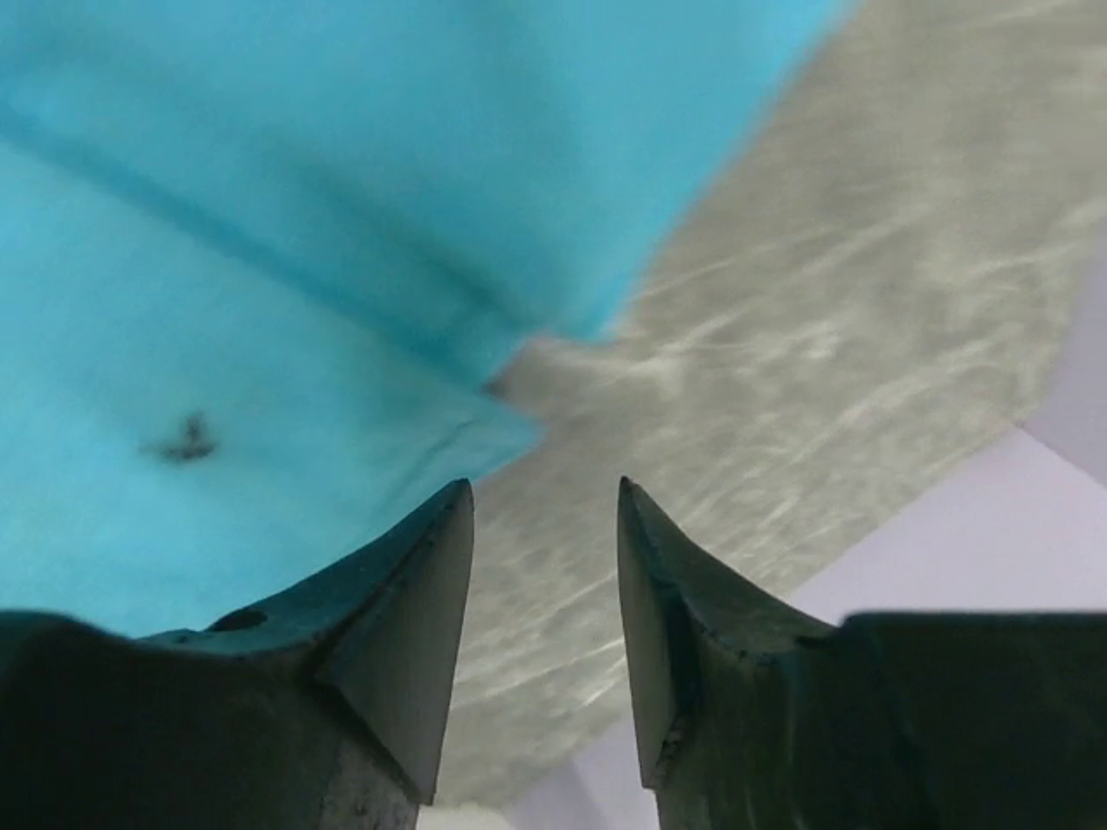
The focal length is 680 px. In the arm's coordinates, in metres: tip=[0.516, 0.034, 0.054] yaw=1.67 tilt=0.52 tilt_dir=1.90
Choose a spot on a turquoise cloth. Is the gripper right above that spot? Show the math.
Turquoise cloth: pixel (289, 220)
Going straight down, the gripper lands at: (484, 410)
Offset right in the picture: about -0.031 m
Offset up in the picture: about 0.059 m
Picture right, in the arm's axes = (cos(yaw), sin(yaw)) = (cos(1.67), sin(1.67)) = (-0.099, 0.995)
Picture up, in the arm's axes = (-sin(yaw), cos(yaw)) = (-0.995, -0.099)
Move = offset right * picture right + offset up * picture up = -0.031 * (-0.099, 0.995) + 0.059 * (-0.995, -0.099) = (-0.056, -0.037) m
Target = tip + move = (0.516, 0.034) + (-0.056, -0.037) = (0.460, -0.003) m
Distance to move = sqrt((-0.056)^2 + (-0.037)^2) = 0.067 m
Lined up (within 0.02 m)? 0.067 >= 0.02, so no
